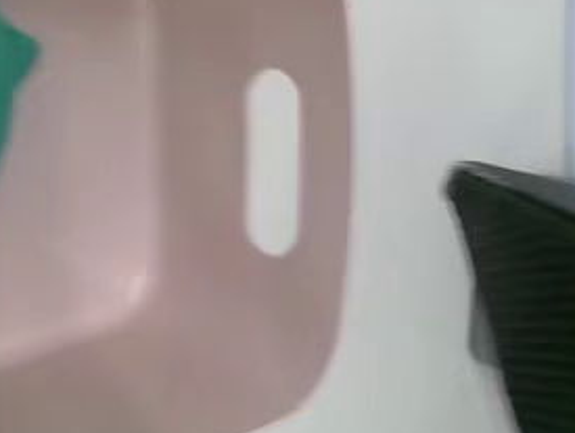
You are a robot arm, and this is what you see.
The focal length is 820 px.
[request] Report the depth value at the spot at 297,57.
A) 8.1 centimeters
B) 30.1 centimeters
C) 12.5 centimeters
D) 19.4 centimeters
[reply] B
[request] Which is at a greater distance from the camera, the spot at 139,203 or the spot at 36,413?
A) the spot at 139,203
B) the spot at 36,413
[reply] A
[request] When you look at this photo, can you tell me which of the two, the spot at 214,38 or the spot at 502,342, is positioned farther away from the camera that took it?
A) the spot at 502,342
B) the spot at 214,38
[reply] B
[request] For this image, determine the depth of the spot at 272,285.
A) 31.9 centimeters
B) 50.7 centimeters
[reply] A
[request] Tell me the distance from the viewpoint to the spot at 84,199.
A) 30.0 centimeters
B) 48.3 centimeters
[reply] A
